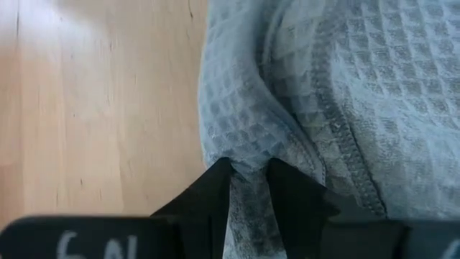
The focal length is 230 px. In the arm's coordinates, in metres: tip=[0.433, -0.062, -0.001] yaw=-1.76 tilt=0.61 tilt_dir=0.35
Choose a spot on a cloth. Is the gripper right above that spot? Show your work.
Cloth: at (329, 90)
Going straight down, the gripper lands at: (252, 170)
Gap right in the picture ≈ 0.036 m
Gap up in the picture ≈ 0.035 m
Picture right, in the arm's axes = (cos(yaw), sin(yaw)) = (cos(-1.76), sin(-1.76)) = (-0.188, -0.982)
Picture up, in the arm's axes = (-sin(yaw), cos(yaw)) = (0.982, -0.188)
Move = gap right × picture right + gap up × picture up = 0.036 × (-0.188, -0.982) + 0.035 × (0.982, -0.188) = (0.028, -0.042) m
Target = tip + move = (0.433, -0.062) + (0.028, -0.042) = (0.461, -0.104) m
Distance to move = √(0.028² + (-0.042)²) = 0.050 m
Lined up (within 0.02 m)? 0.050 ≥ 0.02, so no
